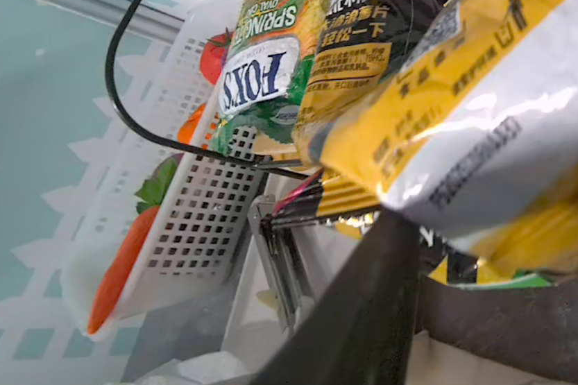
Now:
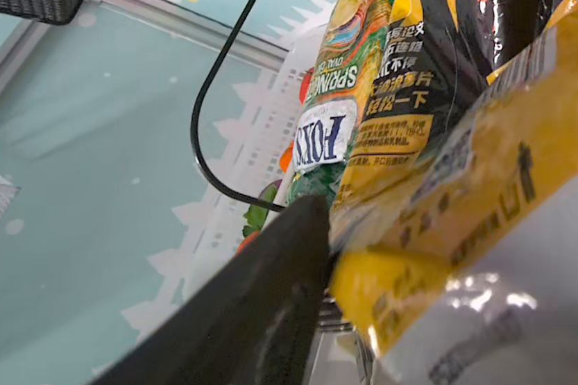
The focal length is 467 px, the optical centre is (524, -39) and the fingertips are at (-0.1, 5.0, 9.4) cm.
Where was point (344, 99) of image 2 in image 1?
[283, 37]
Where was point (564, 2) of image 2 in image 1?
out of view
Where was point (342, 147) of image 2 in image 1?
[285, 80]
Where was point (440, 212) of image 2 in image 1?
[437, 64]
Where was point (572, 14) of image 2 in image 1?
out of view
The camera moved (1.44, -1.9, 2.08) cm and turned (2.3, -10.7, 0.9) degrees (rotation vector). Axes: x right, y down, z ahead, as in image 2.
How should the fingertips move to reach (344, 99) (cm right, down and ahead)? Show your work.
Same point in image 1: (283, 37)
Lens distortion: small
Without the rotation = (283, 37) rotated by (-2.3, 10.7, -0.9) degrees = (385, 53)
Shift in y = 53 - 99 = -46 px
Pixels from centre = 53 - (-39) = 92 px
Depth = (focal length * move down - pixels from centre * move ahead) / shift = (467 * (-1.9) - 92 * 2.08) / (-46) = (-887.3 - 191.36) / (-46) = -1078.66 / (-46) = 23.4 cm
Right of the camera ≈ -9.1 cm
Down from the camera ≈ 6.5 cm
From the fingertips = (right, down, depth) - fingertips = (-9.1, 6.5, 23.4) - (-0.1, 5.0, 9.4) = (-9.0, 1.5, 14.0) cm
Between the fingers? no
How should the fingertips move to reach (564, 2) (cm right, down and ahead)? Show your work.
Same point in image 1: out of view, so can't triangulate
Depth by eye ≈ 10.7 cm
Right of the camera = (x - centre x) * depth / focal length = (564 - 524) * 10.7 / 467 = 0.9 cm
Down from the camera = (y - centre y) * depth / focal length = (2 - (-39)) * 10.7 / 467 = 0.9 cm
From the fingertips = (right, down, depth) - fingertips = (0.9, 0.9, 10.7) - (-0.1, 5.0, 9.4) = (1.0, -4.1, 1.3) cm
Between the fingers? no
